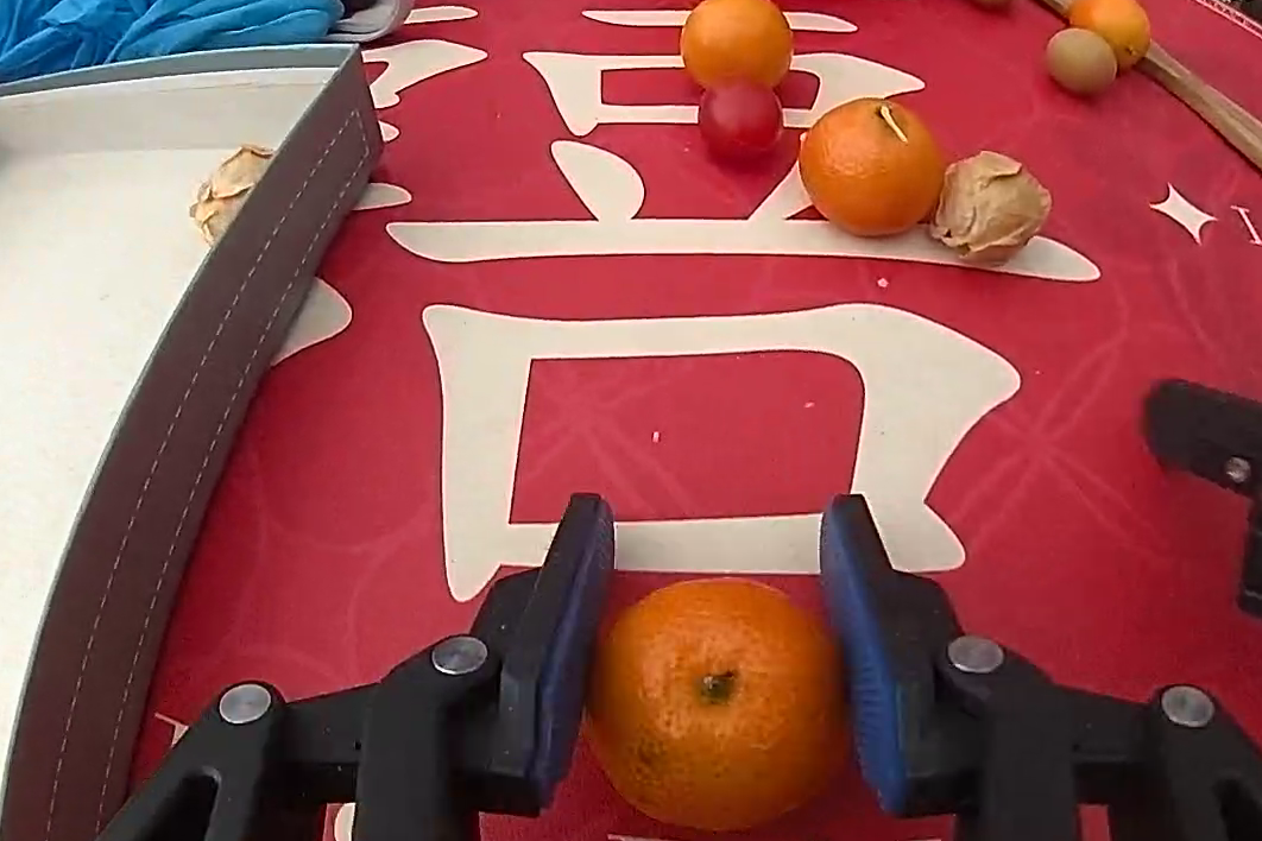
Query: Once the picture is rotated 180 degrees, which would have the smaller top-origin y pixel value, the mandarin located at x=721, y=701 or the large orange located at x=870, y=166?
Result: the mandarin
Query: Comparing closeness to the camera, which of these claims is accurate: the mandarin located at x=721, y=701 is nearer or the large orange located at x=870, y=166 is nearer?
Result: the mandarin is nearer
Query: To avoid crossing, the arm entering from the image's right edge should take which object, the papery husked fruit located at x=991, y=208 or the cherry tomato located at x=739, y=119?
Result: the papery husked fruit
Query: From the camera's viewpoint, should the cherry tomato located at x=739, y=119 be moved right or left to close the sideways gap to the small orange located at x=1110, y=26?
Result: right
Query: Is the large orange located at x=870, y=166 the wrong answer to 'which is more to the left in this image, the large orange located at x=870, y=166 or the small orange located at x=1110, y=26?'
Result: no
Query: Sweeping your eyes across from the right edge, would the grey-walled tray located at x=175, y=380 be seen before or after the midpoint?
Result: after
